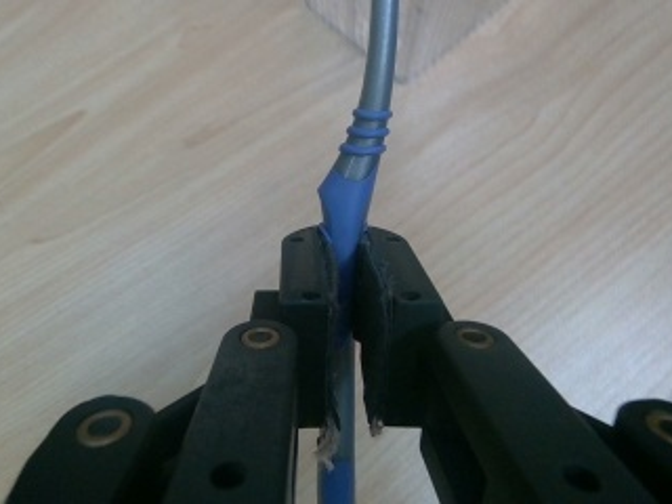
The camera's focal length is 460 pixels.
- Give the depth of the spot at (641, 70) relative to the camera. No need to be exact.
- 24 centimeters.
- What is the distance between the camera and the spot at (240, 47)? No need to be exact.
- 25 centimeters.
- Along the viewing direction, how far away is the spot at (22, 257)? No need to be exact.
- 21 centimeters.
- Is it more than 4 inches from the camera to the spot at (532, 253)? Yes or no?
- Yes.
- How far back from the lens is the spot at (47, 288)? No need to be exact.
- 21 centimeters.
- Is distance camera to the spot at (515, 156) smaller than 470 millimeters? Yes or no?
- Yes.
